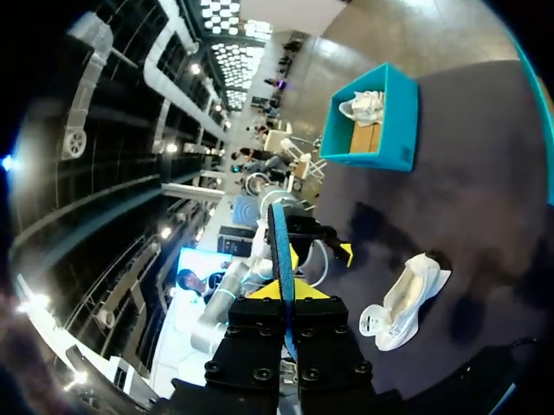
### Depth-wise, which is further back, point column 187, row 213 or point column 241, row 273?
Point column 187, row 213

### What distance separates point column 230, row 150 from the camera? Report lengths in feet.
About 22.8 ft

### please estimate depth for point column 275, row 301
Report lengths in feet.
About 0.3 ft

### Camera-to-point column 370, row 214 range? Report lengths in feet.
About 1.9 ft

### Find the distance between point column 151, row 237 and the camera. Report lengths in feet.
About 16.5 ft

